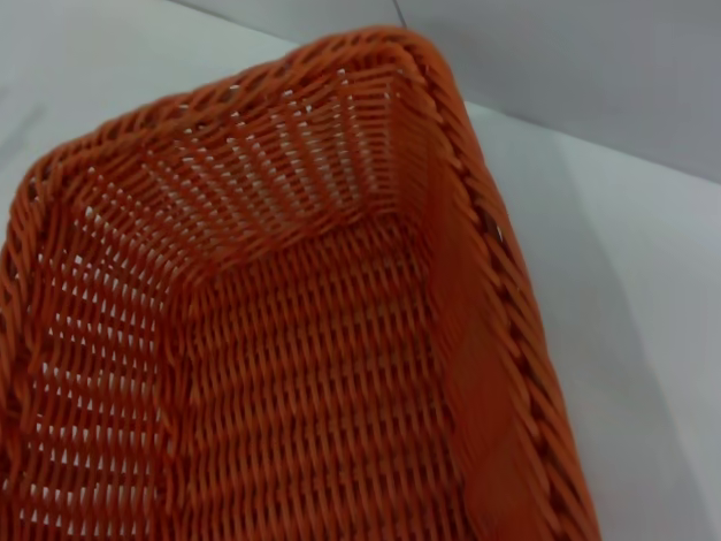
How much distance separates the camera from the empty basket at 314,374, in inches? 12.3 inches.
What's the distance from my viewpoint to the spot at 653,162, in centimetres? Estimated at 31.1 centimetres.
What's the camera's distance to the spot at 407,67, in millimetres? The spot at 407,67 sits about 273 millimetres away.
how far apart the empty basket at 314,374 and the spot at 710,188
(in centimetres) Just about 18.8 centimetres.
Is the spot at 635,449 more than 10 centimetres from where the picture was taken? yes
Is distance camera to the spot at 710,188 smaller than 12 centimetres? no
